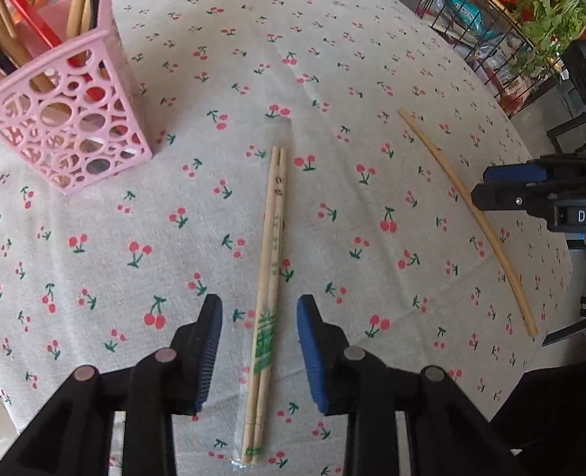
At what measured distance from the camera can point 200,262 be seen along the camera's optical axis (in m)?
0.141

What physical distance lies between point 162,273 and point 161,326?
0.029 meters

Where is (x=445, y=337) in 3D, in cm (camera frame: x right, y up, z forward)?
(10.4, -6.6, 15.6)

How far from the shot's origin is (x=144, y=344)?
0.122 m

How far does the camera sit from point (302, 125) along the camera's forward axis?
6.96 inches

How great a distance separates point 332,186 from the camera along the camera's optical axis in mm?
169

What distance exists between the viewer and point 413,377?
6.8cm

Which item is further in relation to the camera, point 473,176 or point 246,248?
point 473,176

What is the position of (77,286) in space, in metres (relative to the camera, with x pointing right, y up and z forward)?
(-0.121, -0.029, 0.120)

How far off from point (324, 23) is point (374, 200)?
0.668 feet

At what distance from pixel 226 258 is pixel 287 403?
8.8cm

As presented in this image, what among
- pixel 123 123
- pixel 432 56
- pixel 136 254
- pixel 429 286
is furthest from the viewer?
pixel 432 56

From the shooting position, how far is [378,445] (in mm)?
44

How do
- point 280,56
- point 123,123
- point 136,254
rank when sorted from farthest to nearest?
point 280,56 → point 136,254 → point 123,123

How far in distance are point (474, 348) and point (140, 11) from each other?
1.404ft

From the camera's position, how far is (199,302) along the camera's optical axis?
0.444 feet

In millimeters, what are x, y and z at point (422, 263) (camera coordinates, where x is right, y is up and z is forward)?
(87, -17, 168)

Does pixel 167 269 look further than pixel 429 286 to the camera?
No

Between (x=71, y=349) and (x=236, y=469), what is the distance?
0.118 m

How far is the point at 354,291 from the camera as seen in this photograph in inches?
6.07

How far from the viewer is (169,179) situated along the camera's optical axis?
148 mm

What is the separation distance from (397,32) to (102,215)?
359 millimetres
